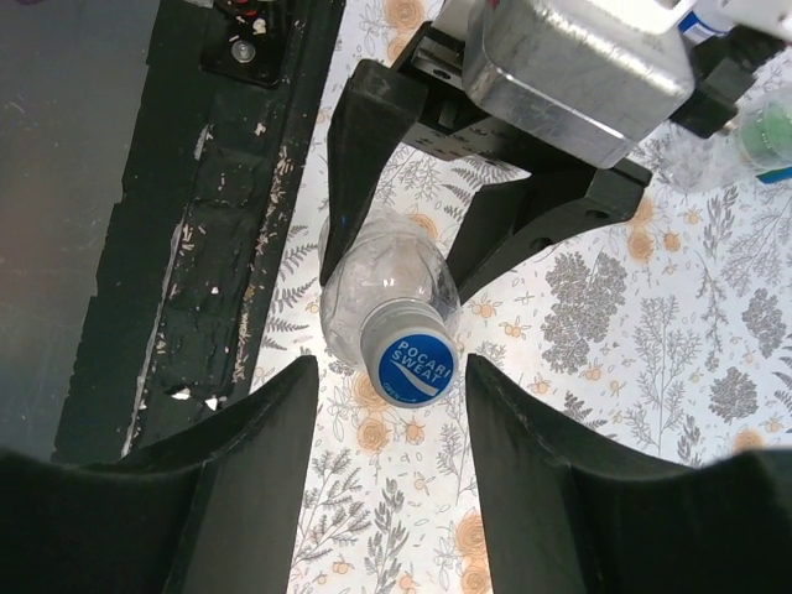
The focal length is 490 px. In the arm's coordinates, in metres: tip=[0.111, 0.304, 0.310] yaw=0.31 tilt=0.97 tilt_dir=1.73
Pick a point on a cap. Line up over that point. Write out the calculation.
Cap: pixel (408, 349)
Where the gripper would land: (389, 364)
Offset right in the image ≈ 0.006 m
Offset up in the image ≈ 0.004 m
Image right, in the arm's axes = (cos(yaw), sin(yaw)) = (cos(0.31), sin(0.31)) = (0.952, 0.305)
Image up, in the arm's axes = (-sin(yaw), cos(yaw)) = (-0.305, 0.952)
Move = offset right · image right + offset up · image up = 0.006 · (0.952, 0.305) + 0.004 · (-0.305, 0.952) = (0.004, 0.006) m
Goal = tip + move = (0.111, 0.304) + (0.004, 0.006) = (0.115, 0.310) m
Distance to move = √(0.004² + 0.006²) = 0.007 m
Lined up to begin with (within 0.02 m)? 0.007 < 0.02, so yes
